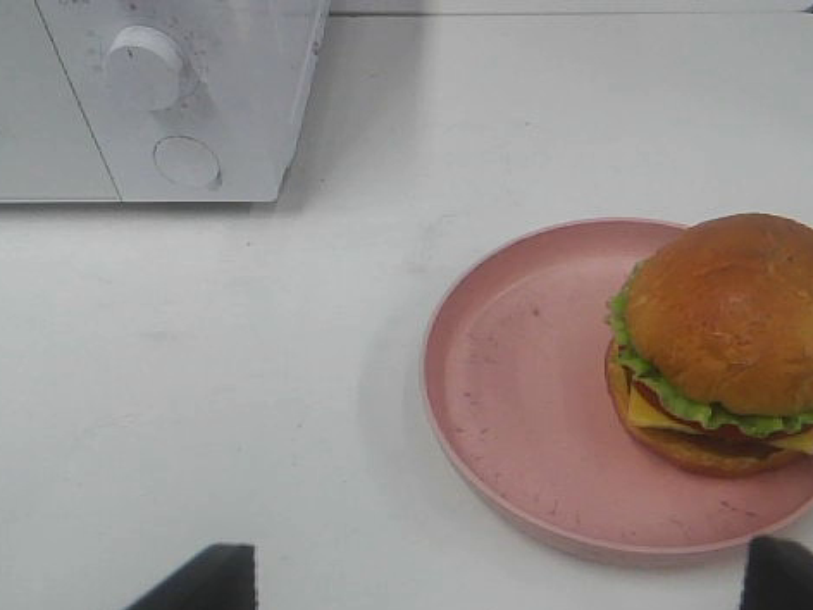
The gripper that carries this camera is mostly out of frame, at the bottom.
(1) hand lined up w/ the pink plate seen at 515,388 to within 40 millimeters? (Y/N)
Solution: N
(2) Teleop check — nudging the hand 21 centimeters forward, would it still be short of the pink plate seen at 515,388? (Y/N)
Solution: Y
